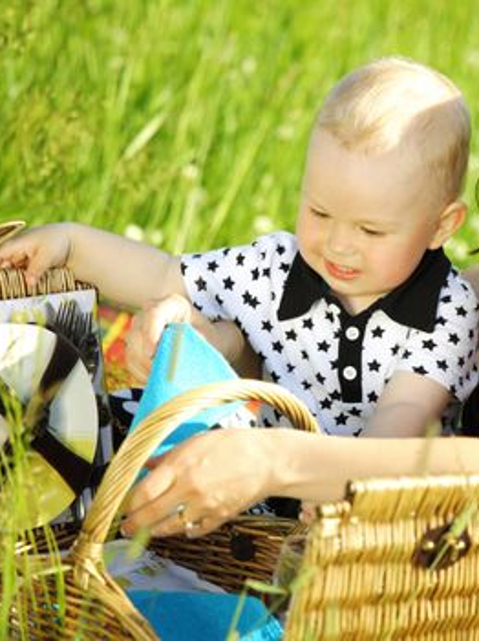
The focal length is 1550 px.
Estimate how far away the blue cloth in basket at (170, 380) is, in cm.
231.1
